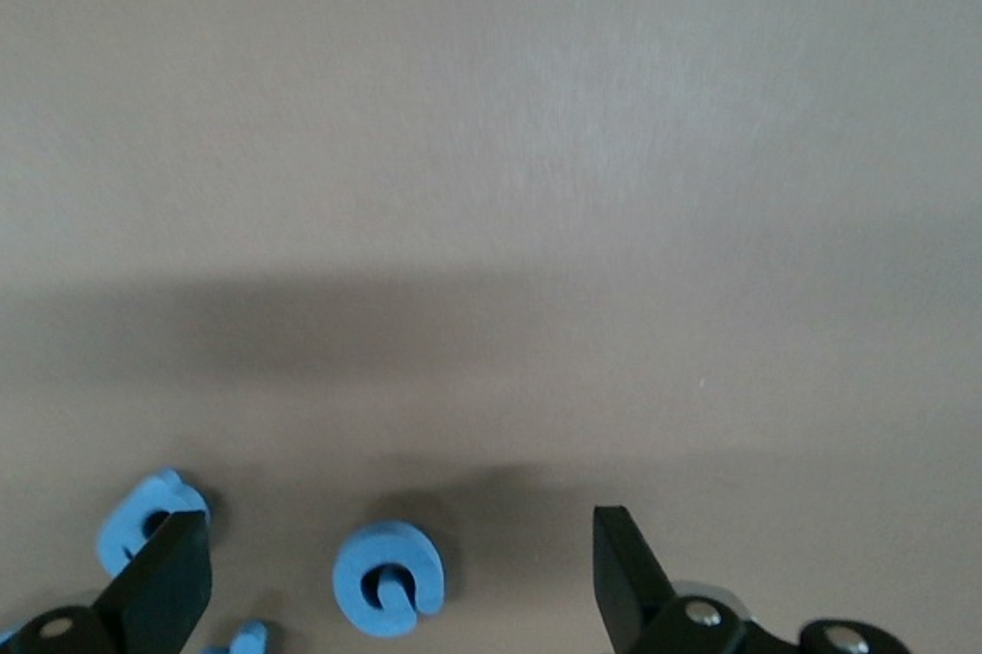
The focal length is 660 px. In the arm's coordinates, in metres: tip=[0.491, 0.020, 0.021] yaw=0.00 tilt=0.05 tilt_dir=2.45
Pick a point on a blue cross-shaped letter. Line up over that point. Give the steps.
Blue cross-shaped letter: at (249, 653)
Spot straight below the gripper: (410, 480)
Offset right in the image ~ -0.048 m
Offset up in the image ~ -0.051 m
Image right, in the arm's axes = (cos(yaw), sin(yaw)) = (cos(0.00), sin(0.00)) = (1.000, 0.000)
Image up, in the arm's axes = (-sin(yaw), cos(yaw)) = (0.000, 1.000)
Move = offset right * image right + offset up * image up = -0.048 * (1.000, 0.000) + (-0.051) * (0.000, 1.000) = (-0.048, -0.051) m
Target = tip + move = (0.491, 0.020) + (-0.048, -0.051) = (0.443, -0.031) m
Length of the move = sqrt((-0.048)**2 + (-0.051)**2) = 0.070 m
Lined up to begin with (within 0.02 m)? 0.070 >= 0.02, so no
